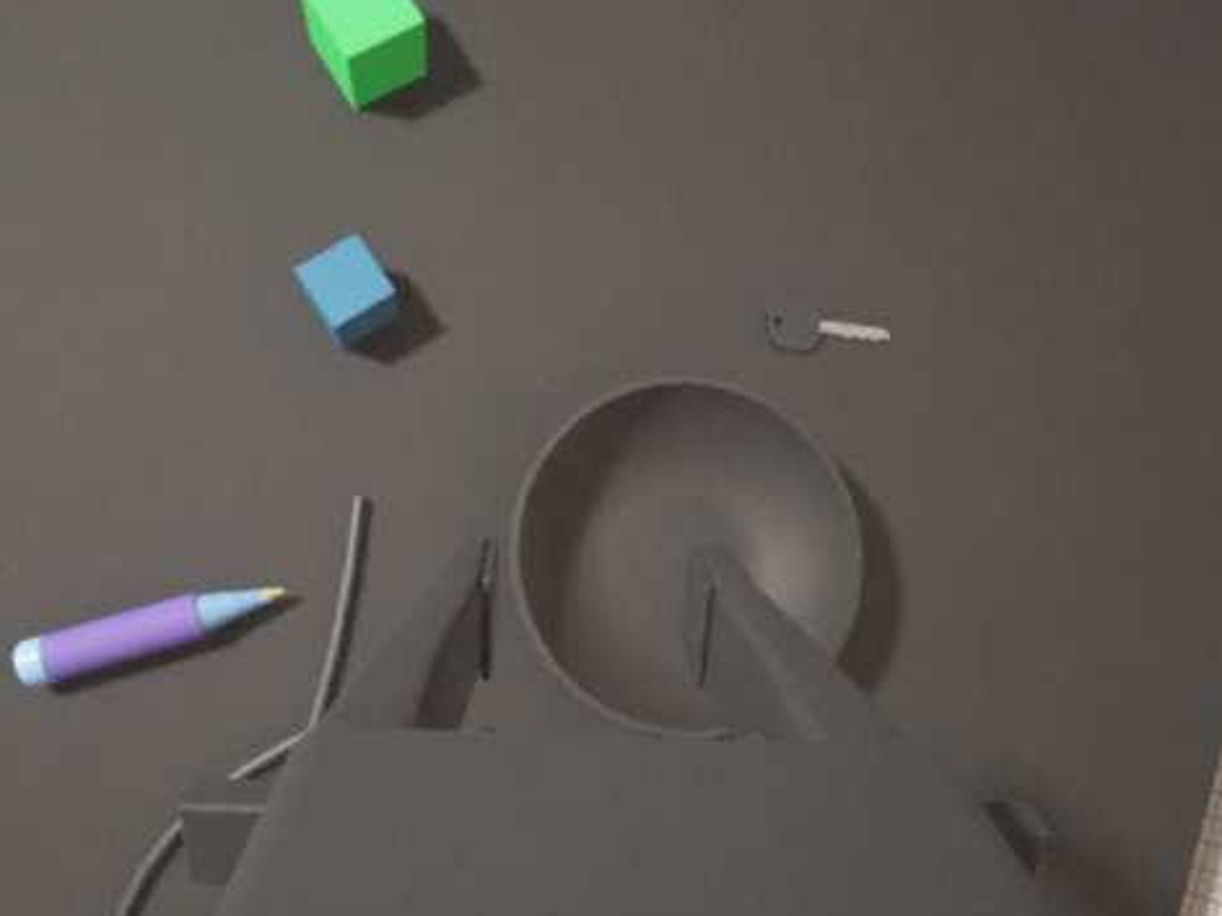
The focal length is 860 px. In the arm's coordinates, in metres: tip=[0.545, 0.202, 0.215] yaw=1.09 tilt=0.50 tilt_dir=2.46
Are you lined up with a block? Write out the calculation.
Block: pixel (364, 27)
Going straight down, the gripper lands at: (527, 599)
Gap right in the image: about -0.074 m
Gap up in the image: about 0.222 m
Image right, in the arm's axes = (cos(yaw), sin(yaw)) = (cos(1.09), sin(1.09)) = (0.462, 0.887)
Image up, in the arm's axes = (-sin(yaw), cos(yaw)) = (-0.887, 0.462)
Move = gap right * image right + gap up * image up = -0.074 * (0.462, 0.887) + 0.222 * (-0.887, 0.462) = (-0.231, 0.037) m
Target = tip + move = (0.545, 0.202) + (-0.231, 0.037) = (0.314, 0.239) m
Length of the move = sqrt((-0.231)^2 + 0.037^2) = 0.234 m
Lined up (within 0.02 m)? 0.234 >= 0.02, so no
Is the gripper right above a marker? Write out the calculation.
Marker: pixel (131, 634)
Going straight down, the gripper lands at: (527, 599)
Gap right in the image: about -0.143 m
Gap up in the image: about -0.017 m
Image right, in the arm's axes = (cos(yaw), sin(yaw)) = (cos(1.09), sin(1.09)) = (0.462, 0.887)
Image up, in the arm's axes = (-sin(yaw), cos(yaw)) = (-0.887, 0.462)
Move = gap right * image right + gap up * image up = -0.143 * (0.462, 0.887) + (-0.017) * (-0.887, 0.462) = (-0.051, -0.135) m
Target = tip + move = (0.545, 0.202) + (-0.051, -0.135) = (0.494, 0.067) m
Length of the move = sqrt((-0.051)^2 + (-0.135)^2) = 0.144 m
Lined up (within 0.02 m)? 0.144 >= 0.02, so no
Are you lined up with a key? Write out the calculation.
Key: pixel (808, 325)
Going straight down, the gripper lands at: (527, 599)
Gap right in the image: about 0.123 m
Gap up in the image: about 0.127 m
Image right, in the arm's axes = (cos(yaw), sin(yaw)) = (cos(1.09), sin(1.09)) = (0.462, 0.887)
Image up, in the arm's axes = (-sin(yaw), cos(yaw)) = (-0.887, 0.462)
Move = gap right * image right + gap up * image up = 0.123 * (0.462, 0.887) + 0.127 * (-0.887, 0.462) = (-0.056, 0.168) m
Target = tip + move = (0.545, 0.202) + (-0.056, 0.168) = (0.489, 0.370) m
Length of the move = sqrt((-0.056)^2 + 0.168^2) = 0.177 m
Lined up (within 0.02 m)? 0.177 >= 0.02, so no
